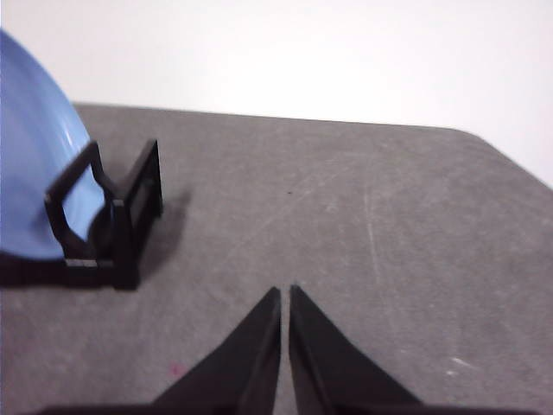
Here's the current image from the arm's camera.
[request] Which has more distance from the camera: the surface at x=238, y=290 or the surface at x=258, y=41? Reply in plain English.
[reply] The surface at x=258, y=41, by depth.
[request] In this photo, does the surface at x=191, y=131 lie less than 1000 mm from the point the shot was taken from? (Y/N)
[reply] Y
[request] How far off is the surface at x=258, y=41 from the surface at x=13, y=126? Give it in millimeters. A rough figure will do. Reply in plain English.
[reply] Estimated: 428 mm.
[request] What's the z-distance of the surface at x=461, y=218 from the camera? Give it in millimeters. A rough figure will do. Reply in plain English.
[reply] About 449 mm.
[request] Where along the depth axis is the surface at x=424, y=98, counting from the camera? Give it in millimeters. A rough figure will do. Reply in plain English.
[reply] Depth: 710 mm.
